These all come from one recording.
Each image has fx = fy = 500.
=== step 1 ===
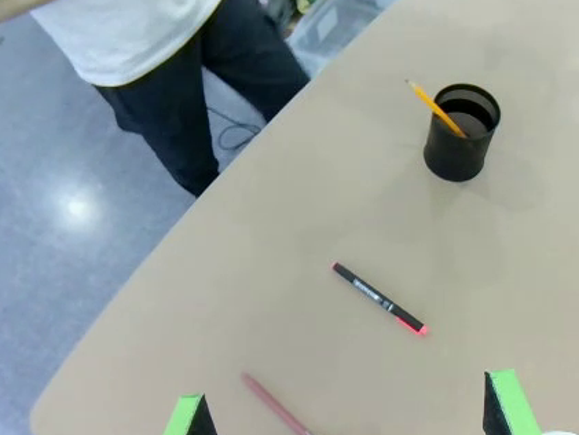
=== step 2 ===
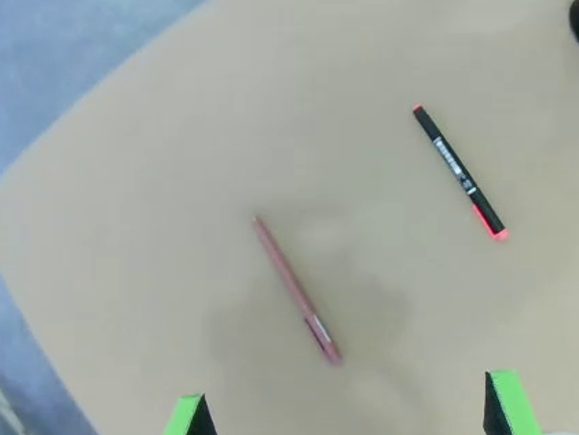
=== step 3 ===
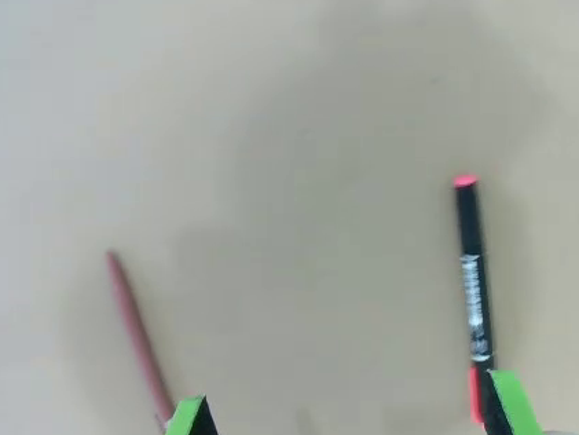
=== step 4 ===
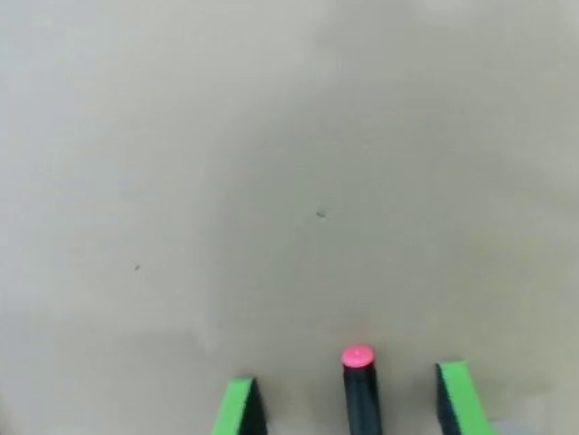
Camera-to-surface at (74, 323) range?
15.5 cm.
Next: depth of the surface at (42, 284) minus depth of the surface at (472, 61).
3.9 cm.
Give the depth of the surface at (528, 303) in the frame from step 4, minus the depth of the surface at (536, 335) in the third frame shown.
-8.8 cm.
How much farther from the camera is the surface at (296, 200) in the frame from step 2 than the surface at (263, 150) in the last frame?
29.8 cm.
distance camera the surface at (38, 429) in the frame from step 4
17.8 cm.
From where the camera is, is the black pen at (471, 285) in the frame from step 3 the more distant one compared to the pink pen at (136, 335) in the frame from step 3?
No.
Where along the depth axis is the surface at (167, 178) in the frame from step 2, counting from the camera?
44.0 cm.
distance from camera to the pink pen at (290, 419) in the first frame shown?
51.9 cm.
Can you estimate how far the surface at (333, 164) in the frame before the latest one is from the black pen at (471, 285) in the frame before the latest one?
8.0 cm.
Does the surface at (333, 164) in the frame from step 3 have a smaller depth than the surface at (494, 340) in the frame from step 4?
No.
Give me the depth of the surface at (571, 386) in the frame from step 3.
22.5 cm.
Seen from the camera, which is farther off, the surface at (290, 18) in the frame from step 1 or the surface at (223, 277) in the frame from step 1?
The surface at (290, 18) in the frame from step 1.
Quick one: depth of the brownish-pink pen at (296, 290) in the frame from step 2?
41.6 cm.
